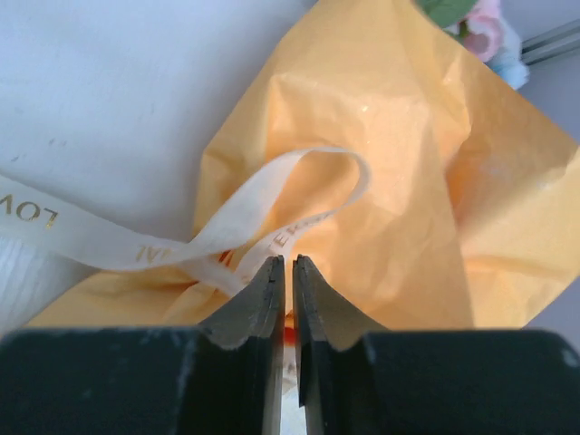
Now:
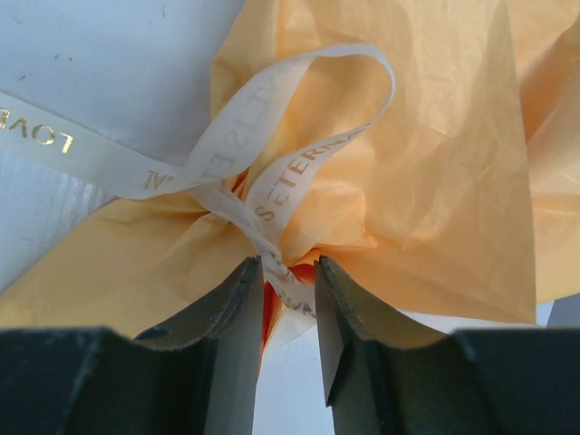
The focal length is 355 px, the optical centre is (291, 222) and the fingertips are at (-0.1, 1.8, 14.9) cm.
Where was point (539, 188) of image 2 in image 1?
[468, 254]
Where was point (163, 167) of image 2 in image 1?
[155, 241]
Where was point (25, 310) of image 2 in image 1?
out of view
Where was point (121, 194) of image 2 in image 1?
[109, 267]
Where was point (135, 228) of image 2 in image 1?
[121, 299]
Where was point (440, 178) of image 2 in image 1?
[392, 250]
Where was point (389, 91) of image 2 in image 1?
[356, 182]
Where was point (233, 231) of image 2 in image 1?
[219, 299]
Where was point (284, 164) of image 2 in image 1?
[271, 238]
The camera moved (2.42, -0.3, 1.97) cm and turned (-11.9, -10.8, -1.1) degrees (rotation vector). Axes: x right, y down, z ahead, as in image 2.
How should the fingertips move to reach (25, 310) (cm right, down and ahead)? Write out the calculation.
Match in image 1: out of view, so can't triangulate
Depth ~ 16.9 cm
Right of the camera ~ -12.8 cm
Down from the camera ~ 4.3 cm
From the fingertips = (right, down, depth) - fingertips = (-12.8, 4.3, 16.9) - (-0.1, 1.8, 14.9) = (-12.7, 2.5, 2.0) cm
Would the fingertips close on that exact spot? no
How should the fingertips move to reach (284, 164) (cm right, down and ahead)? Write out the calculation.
Match in image 1: (271, 238)
Lens distortion: small
With the camera's turn undone = (271, 238) rotated by (11.9, 10.8, 1.1) degrees = (339, 164)
Shift in x = 339 - 284 = 55 px
Pixels from centre = 339 - 291 = 48 px
Depth = (focal length * move right - pixels from centre * move ahead) / shift = (355 * 2.42 - 48 * 1.97) / 55 = (859.1 - 94.56) / 55 = 764.54 / 55 = 13.9 cm
Right of the camera = (x - centre x) * depth / focal length = (284 - 291) * 13.9 / 355 = -0.3 cm
Down from the camera = (y - centre y) * depth / focal length = (164 - 222) * 13.9 / 355 = -2.3 cm
From the fingertips = (right, down, depth) - fingertips = (-0.3, -2.3, 13.9) - (-0.1, 1.8, 14.9) = (-0.2, -4.1, -1.0) cm
Would the fingertips close on that exact spot? no
